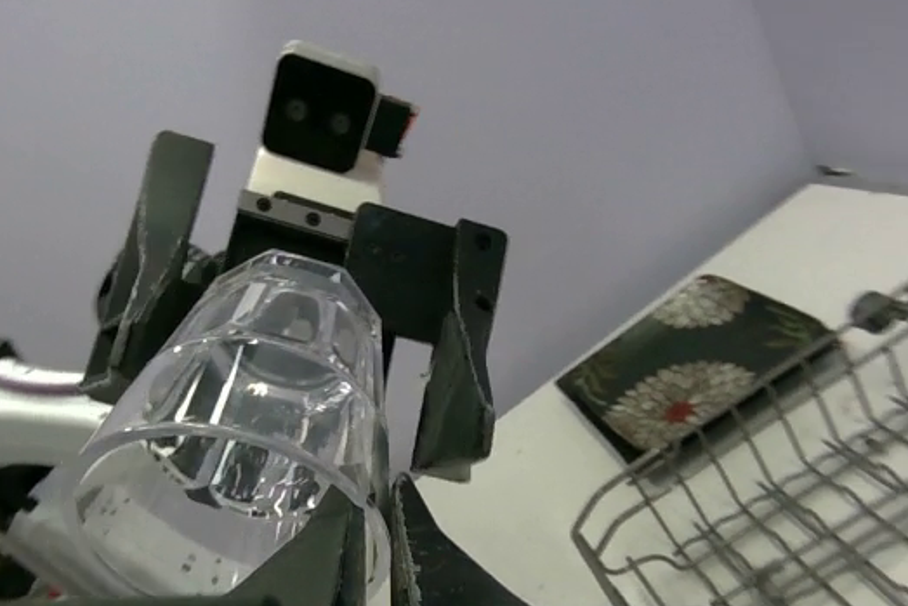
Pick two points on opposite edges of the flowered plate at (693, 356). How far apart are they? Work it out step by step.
Real size: about 20.7 cm
Edges: (589, 419), (781, 303)
Size in pixels = sqrt((781 - 589)^2 + (419 - 303)^2) = 224 px
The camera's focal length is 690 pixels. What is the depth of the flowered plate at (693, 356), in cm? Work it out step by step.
Depth = focal length * real size / size in pixels = 690 * 20.7 / 224 = 63.8 cm
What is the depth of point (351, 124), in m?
0.274
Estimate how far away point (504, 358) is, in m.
0.866
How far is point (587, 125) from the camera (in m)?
0.772
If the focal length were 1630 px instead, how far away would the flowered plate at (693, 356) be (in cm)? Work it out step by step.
Depth = focal length * real size / size in pixels = 1630 * 20.7 / 224 = 150.6 cm
